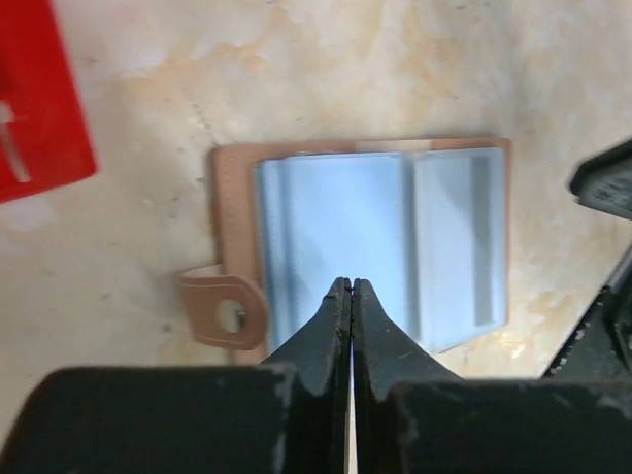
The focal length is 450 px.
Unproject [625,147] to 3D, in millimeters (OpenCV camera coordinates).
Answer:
(118, -34, 159)

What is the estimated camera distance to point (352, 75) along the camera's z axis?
0.184 meters

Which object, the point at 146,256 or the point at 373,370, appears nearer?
the point at 373,370

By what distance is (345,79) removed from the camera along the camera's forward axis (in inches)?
7.17

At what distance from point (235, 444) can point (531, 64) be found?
0.272m

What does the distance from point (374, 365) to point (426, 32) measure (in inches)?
6.90

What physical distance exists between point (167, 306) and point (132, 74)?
0.076 meters

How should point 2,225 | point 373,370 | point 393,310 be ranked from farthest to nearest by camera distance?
point 393,310
point 2,225
point 373,370

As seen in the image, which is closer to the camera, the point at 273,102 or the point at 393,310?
the point at 273,102

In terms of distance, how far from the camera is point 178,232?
0.155 meters

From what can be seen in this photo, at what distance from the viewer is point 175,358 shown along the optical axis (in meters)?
0.159

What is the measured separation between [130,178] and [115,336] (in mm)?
51

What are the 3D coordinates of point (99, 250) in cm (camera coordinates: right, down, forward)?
(-6.7, 0.4, 14.4)

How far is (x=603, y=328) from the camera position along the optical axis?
12.09 inches

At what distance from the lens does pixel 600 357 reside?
1.010ft

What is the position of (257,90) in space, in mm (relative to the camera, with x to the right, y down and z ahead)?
(-21, -54, 164)

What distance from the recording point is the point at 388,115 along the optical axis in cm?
19.5

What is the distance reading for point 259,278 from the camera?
16.5 cm

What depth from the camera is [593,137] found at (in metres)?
0.283

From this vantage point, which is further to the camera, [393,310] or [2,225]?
[393,310]

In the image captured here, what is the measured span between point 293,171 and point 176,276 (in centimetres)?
5.4

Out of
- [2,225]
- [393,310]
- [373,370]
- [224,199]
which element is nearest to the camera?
[373,370]

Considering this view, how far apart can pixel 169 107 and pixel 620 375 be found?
0.363 metres
